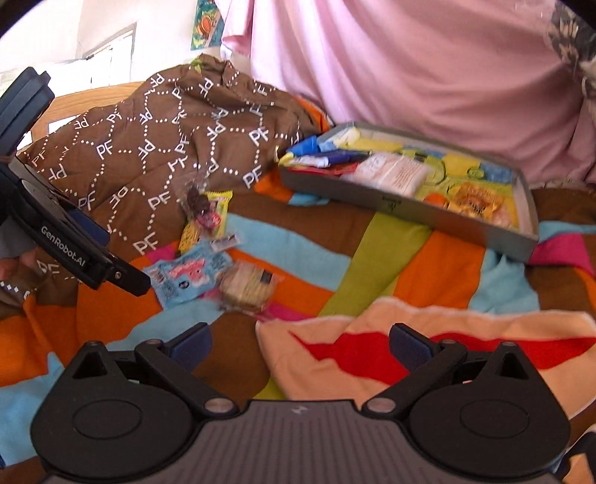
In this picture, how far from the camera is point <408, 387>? 6.2 cm
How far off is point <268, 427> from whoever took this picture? 4.9 cm
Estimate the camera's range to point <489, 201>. 27.4 cm
